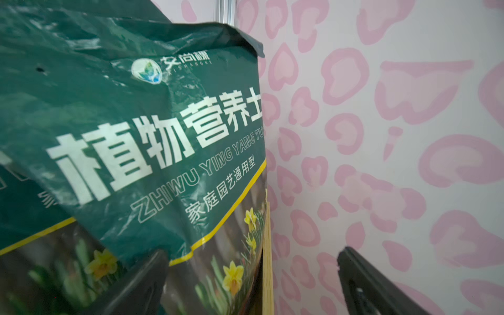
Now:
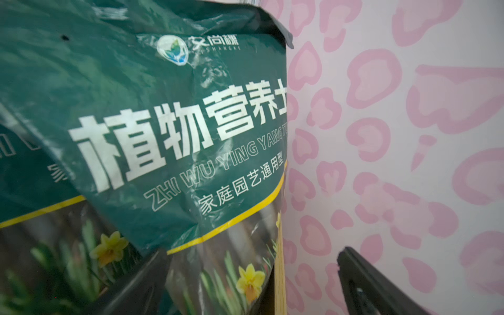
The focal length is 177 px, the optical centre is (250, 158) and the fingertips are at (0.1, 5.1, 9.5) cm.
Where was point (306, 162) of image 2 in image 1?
[291, 158]
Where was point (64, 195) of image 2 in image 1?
[55, 219]
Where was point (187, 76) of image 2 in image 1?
[163, 93]
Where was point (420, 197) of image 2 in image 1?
[393, 185]
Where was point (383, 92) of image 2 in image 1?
[354, 88]
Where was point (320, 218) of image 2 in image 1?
[308, 211]
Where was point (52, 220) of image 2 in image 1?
[46, 243]
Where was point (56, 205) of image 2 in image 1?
[49, 228]
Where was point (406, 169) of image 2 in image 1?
[379, 160]
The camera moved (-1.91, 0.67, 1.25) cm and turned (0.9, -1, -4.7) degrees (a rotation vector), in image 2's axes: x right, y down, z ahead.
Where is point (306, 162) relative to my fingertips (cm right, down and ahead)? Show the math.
Match in image 1: (291, 158)
Lens distortion: small
Corrected for the turn = (291, 158) rotated by (-0.9, 1, 4.7) degrees = (294, 164)
Parallax in x = 294 - 306 = -12 px
Pixels from centre = 294 - 250 = 44 px
Depth = (focal length * move right - pixels from centre * move ahead) / parallax = (177 * (-1.91) - 44 * 1.25) / (-12) = (-338.07 - 55) / (-12) = -393.07 / (-12) = 32.8 cm
Right of the camera = (x - centre x) * depth / focal length = (306 - 250) * 32.8 / 177 = 10.4 cm
Down from the camera = (y - centre y) * depth / focal length = (162 - 158) * 32.8 / 177 = 0.7 cm
From the fingertips = (right, down, depth) - fingertips = (10.4, 0.7, 32.8) - (0.1, 5.1, 9.5) = (10.3, -4.4, 23.3) cm
Would the fingertips close on that exact spot? no
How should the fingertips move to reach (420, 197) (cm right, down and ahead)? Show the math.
Match in image 1: (393, 185)
Lens distortion: small
Corrected for the turn = (393, 185) rotated by (-0.9, 1, 4.7) degrees = (396, 200)
Parallax in x = 396 - 420 = -24 px
Pixels from centre = 396 - 250 = 146 px
Depth = (focal length * move right - pixels from centre * move ahead) / parallax = (177 * (-1.91) - 146 * 1.25) / (-24) = (-338.07 - 182.5) / (-24) = -520.57 / (-24) = 21.7 cm
Right of the camera: about 21.0 cm
Down from the camera: about 4.5 cm
From the fingertips = (right, down, depth) - fingertips = (21.0, 4.5, 21.7) - (0.1, 5.1, 9.5) = (20.9, -0.6, 12.2) cm
Would the fingertips close on that exact spot? no
